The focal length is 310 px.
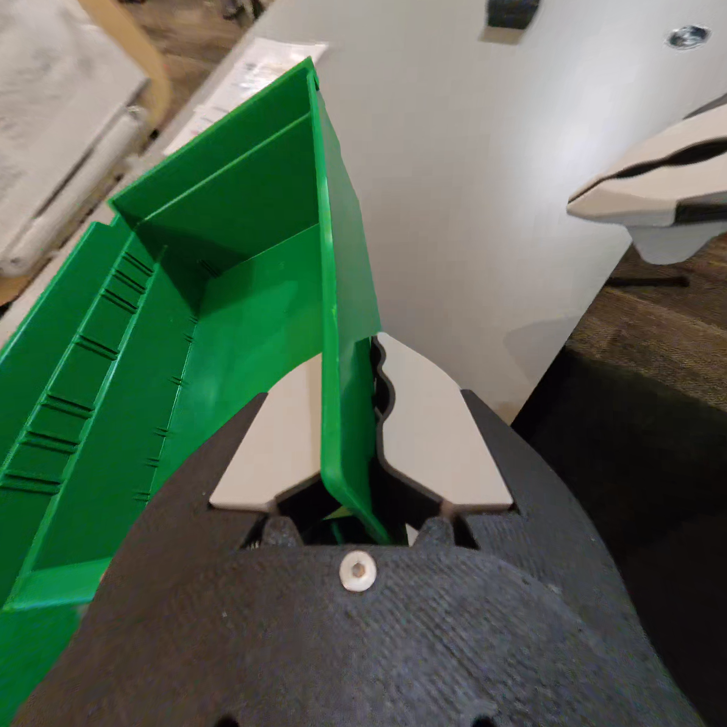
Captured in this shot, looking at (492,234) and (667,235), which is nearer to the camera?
(667,235)

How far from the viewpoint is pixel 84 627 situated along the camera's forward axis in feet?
0.157

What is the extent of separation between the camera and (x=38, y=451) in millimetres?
172

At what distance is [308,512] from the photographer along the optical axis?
0.070 metres

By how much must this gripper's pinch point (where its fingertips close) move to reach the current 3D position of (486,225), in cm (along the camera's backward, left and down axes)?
(-17.7, -13.0, -13.5)

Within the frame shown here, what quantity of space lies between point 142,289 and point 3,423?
5.05 inches

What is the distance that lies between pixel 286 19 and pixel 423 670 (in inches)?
34.36

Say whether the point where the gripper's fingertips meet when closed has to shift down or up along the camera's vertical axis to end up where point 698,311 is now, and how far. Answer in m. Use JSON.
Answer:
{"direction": "up", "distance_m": 0.135}

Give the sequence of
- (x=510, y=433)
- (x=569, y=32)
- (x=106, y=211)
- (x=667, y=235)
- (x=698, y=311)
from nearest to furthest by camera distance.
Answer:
(x=510, y=433), (x=667, y=235), (x=569, y=32), (x=106, y=211), (x=698, y=311)

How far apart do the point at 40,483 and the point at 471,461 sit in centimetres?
23.1

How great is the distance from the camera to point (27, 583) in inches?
5.92

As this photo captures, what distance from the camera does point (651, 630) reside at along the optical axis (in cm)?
20.3

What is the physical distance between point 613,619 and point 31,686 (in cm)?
40.2

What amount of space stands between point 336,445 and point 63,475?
20.3cm

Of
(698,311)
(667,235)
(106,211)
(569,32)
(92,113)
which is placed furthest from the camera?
(698,311)

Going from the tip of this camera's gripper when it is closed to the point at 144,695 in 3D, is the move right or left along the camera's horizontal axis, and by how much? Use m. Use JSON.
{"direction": "left", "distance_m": 0.027}

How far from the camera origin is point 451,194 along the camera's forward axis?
1.131ft

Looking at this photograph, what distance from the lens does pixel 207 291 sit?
306mm

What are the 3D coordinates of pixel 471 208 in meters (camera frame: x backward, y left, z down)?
(-0.332, -0.118, -0.168)

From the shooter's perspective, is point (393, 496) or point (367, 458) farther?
point (367, 458)

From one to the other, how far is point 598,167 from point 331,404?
388 millimetres

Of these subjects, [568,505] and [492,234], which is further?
[492,234]

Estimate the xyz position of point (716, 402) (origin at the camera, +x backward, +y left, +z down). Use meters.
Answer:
(-0.775, -0.897, 0.099)

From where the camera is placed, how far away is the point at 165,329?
0.847 ft

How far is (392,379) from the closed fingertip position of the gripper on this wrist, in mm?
48

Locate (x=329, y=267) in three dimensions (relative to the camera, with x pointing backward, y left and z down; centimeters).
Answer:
(-10.6, 1.2, -3.3)

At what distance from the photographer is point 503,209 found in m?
0.320
